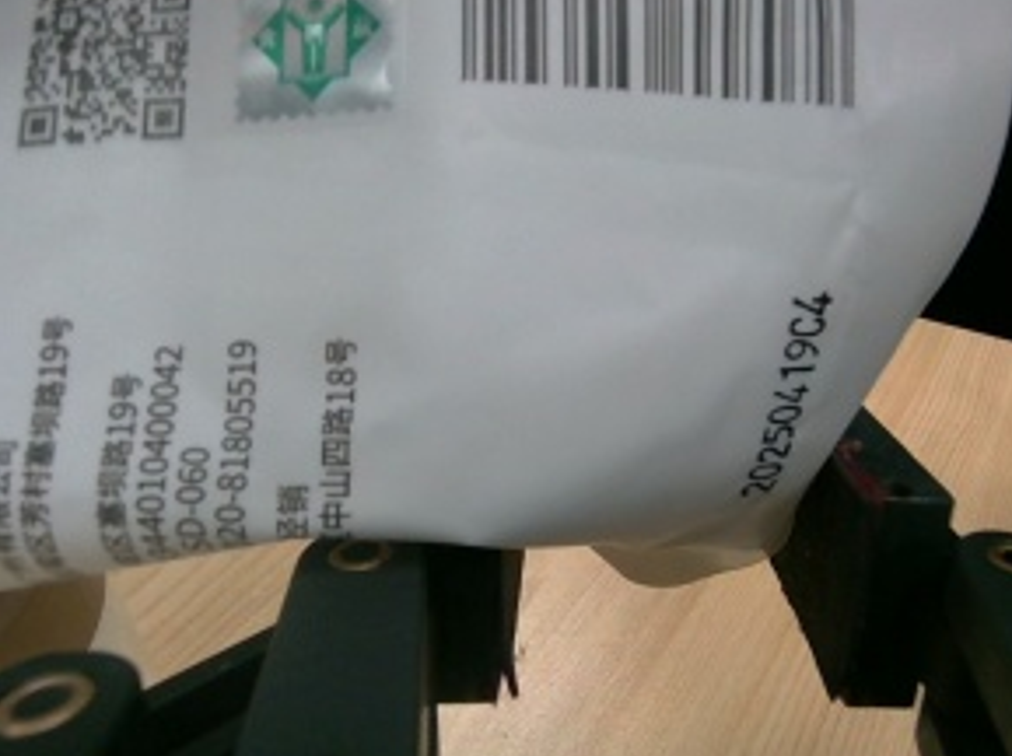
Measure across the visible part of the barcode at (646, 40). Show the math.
Actual size ≈ 3.1 cm
Edges: (463, 40), (852, 40)
Size in pixels = 852 - 463 = 389 px
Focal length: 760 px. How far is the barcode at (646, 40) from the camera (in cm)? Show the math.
Distance = focal length × actual size / size in pixels = 760 × 3.1 / 389 = 6.1 cm
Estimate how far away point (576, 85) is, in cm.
6.1
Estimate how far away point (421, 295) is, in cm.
6.0
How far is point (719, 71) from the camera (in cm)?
6.1
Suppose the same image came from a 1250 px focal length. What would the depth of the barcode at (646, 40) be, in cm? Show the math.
Distance = focal length × actual size / size in pixels = 1250 × 3.1 / 389 = 10.0 cm
